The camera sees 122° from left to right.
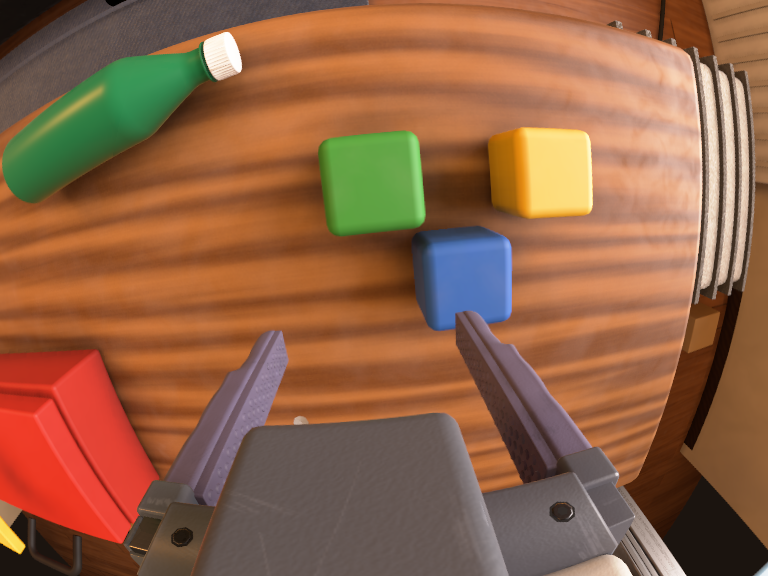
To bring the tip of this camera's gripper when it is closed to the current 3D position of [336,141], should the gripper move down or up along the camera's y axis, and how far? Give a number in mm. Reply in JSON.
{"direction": "up", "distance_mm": 107}

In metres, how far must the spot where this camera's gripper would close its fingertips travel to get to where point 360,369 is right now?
0.144

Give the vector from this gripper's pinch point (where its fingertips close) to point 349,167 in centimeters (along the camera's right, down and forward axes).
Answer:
(-1.3, -9.2, 2.9)

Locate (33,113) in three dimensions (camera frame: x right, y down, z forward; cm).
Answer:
(-35.5, -17.7, 20.8)

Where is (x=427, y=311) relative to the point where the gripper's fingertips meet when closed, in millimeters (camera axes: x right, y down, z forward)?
(35, -8, 63)

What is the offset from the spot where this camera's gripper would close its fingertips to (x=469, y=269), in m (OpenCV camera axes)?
(0.060, -0.035, 0.051)

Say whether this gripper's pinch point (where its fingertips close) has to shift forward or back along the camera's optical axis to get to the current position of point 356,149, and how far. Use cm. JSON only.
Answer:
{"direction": "forward", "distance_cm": 2.6}

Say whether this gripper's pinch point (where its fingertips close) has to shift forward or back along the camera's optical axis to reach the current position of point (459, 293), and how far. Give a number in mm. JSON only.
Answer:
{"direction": "forward", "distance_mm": 56}

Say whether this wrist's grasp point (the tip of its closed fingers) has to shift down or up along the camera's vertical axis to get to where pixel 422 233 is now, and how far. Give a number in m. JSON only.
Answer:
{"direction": "up", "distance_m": 0.062}

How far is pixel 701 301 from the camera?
122.3cm

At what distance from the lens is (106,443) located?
25.9 cm

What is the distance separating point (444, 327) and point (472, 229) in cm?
7.4

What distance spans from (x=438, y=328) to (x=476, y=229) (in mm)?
76

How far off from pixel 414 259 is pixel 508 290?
0.071 m

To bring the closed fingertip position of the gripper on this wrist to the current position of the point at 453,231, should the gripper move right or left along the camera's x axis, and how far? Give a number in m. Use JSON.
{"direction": "right", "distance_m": 0.056}

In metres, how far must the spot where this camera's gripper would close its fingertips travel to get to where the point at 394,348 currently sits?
0.135

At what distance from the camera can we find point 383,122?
0.798ft

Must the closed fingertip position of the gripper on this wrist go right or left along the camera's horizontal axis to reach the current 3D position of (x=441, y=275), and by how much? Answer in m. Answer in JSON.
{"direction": "right", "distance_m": 0.042}

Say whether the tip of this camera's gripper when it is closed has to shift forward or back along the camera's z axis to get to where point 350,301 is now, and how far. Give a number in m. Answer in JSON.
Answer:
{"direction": "forward", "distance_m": 0.116}

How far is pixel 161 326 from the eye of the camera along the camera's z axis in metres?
0.279
